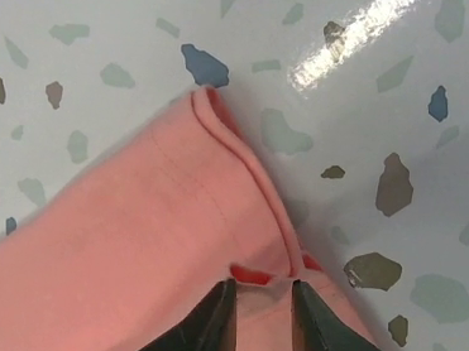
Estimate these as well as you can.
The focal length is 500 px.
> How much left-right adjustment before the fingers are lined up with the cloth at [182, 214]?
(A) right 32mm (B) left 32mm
(B) left 32mm
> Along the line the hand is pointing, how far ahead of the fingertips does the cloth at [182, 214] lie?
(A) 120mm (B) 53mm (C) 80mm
(B) 53mm
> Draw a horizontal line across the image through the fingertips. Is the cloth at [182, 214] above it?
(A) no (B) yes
(B) yes
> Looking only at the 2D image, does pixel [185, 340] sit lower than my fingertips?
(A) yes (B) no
(A) yes
